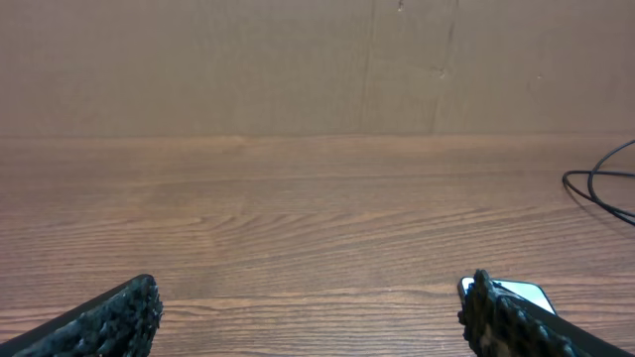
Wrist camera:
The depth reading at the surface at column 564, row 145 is 0.610 metres.
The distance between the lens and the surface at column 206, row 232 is 0.367 metres.
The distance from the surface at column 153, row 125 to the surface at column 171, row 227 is 0.282 metres.
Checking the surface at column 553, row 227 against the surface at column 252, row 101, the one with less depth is the surface at column 553, row 227.
